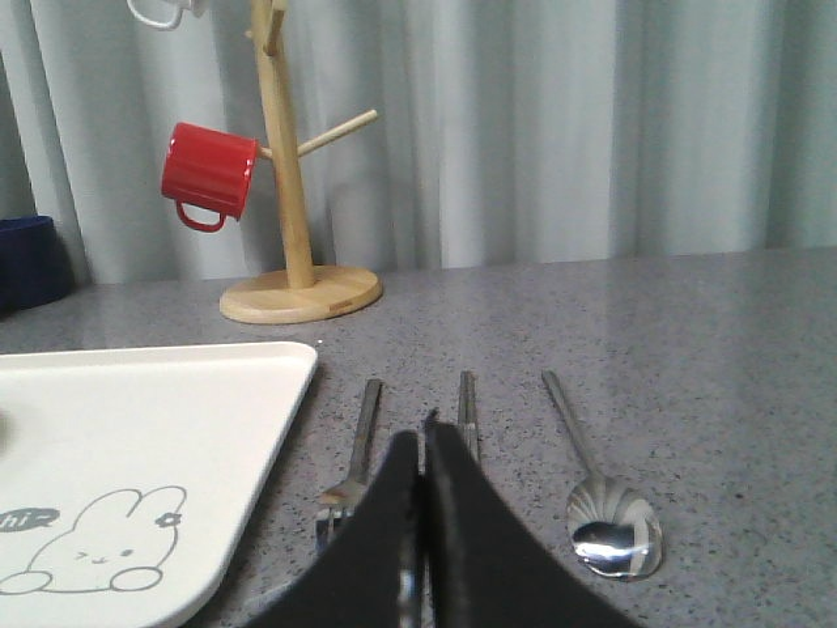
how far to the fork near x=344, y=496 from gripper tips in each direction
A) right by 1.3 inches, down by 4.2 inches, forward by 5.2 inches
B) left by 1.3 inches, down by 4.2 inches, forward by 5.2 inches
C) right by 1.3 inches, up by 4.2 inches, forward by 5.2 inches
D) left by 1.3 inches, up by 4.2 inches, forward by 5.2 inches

B

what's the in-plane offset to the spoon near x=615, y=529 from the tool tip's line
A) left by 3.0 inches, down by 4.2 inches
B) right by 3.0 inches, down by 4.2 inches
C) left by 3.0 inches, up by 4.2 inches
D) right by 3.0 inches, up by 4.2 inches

B

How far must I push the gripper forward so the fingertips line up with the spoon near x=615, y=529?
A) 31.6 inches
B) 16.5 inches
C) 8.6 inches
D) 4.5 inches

D

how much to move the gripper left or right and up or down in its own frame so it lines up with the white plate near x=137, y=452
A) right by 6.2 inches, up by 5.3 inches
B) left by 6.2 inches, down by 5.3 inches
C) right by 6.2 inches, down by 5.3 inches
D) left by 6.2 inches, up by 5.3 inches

B

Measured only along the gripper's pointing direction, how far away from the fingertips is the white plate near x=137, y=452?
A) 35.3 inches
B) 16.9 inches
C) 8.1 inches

C

